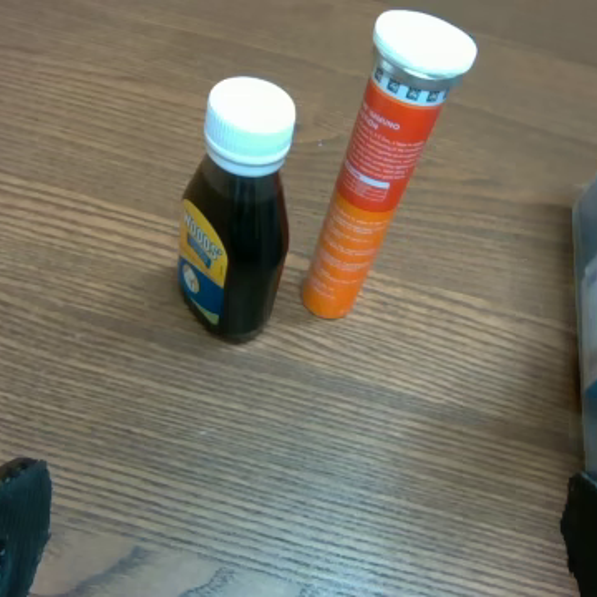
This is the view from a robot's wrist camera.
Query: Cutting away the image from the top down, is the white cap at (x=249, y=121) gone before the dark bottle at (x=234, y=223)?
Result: yes
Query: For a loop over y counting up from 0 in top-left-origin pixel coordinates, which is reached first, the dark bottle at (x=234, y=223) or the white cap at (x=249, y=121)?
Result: the white cap
